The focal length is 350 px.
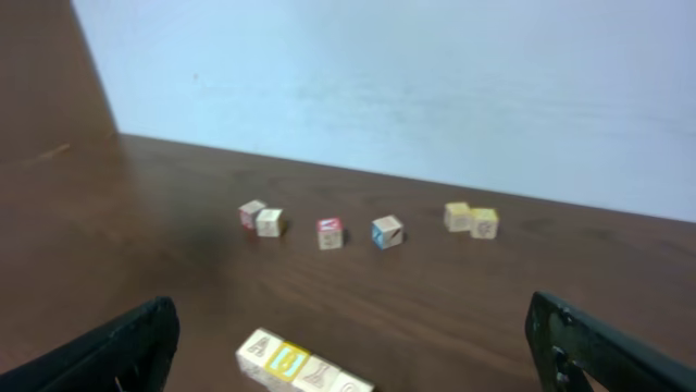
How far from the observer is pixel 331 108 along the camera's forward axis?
64.2 centimetres

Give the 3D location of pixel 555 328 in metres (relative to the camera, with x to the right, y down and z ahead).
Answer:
(0.048, 0.030, 0.079)

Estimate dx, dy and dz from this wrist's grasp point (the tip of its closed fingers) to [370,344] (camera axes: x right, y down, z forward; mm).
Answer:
(25, 109, 244)

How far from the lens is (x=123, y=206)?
59.4cm

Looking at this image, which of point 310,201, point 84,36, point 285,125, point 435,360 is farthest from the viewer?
point 84,36

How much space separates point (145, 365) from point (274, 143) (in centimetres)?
68.5

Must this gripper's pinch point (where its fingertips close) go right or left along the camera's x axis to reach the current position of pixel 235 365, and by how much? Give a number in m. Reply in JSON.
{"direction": "left", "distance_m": 0.101}

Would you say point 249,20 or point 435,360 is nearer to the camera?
point 435,360

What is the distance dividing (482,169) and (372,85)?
0.225 m

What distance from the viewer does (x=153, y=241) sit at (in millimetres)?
502

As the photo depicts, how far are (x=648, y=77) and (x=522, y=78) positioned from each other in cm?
13.8

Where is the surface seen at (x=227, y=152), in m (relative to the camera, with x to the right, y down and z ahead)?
(-0.260, -0.092, 0.782)

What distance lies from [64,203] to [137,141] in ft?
1.010

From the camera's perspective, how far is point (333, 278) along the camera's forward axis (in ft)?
1.382

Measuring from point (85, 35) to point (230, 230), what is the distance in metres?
0.749

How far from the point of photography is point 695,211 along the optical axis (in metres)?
0.468

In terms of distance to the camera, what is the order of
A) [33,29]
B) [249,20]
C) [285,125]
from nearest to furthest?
[249,20] < [285,125] < [33,29]

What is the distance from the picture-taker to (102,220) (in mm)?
558

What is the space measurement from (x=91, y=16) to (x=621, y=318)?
3.726ft

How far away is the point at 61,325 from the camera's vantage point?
0.374 meters

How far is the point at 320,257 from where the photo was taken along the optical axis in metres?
0.457

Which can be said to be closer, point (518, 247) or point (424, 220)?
point (518, 247)

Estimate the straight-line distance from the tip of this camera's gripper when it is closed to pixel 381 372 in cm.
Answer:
25.3

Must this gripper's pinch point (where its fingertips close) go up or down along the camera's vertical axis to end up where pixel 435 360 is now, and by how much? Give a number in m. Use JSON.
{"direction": "down", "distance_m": 0.117}

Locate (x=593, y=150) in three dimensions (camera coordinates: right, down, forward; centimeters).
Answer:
(34.3, -6.0, 48.4)

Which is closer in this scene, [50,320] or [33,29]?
[50,320]

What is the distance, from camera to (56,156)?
2.669 ft
